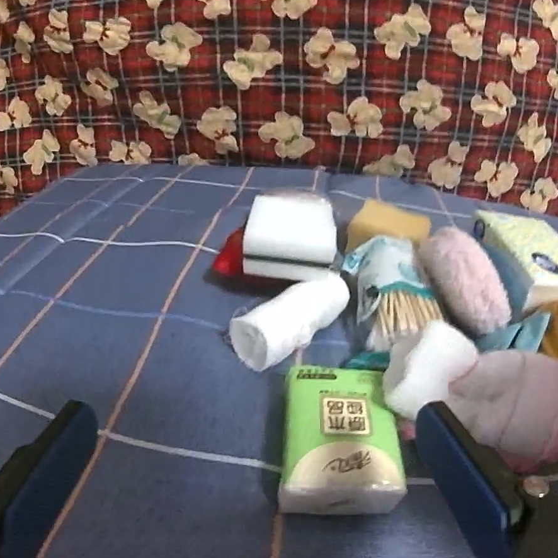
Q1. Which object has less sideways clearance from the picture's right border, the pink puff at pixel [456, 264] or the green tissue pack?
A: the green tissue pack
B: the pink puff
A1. B

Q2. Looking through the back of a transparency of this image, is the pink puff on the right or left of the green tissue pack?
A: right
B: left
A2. B

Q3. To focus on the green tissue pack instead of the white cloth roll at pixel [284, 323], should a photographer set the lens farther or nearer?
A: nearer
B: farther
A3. A

